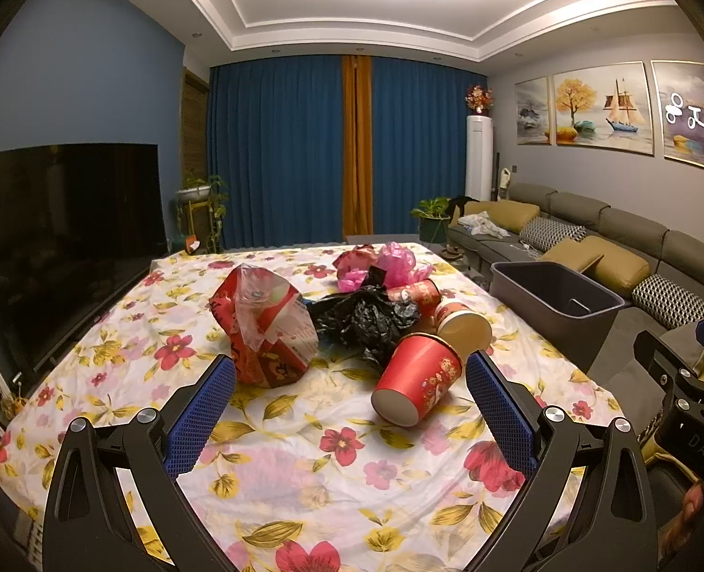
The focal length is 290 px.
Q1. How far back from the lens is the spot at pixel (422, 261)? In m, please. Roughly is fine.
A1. 0.7 m

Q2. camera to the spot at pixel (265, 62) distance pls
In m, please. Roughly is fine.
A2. 2.5 m

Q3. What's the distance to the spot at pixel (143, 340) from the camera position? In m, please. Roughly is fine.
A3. 0.4 m

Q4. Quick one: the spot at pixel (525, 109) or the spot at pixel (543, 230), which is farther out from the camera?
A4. the spot at pixel (525, 109)

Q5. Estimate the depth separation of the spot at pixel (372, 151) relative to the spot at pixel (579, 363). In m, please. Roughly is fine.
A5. 2.8 m

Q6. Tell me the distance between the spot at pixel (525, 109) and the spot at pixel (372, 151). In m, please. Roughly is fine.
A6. 2.0 m

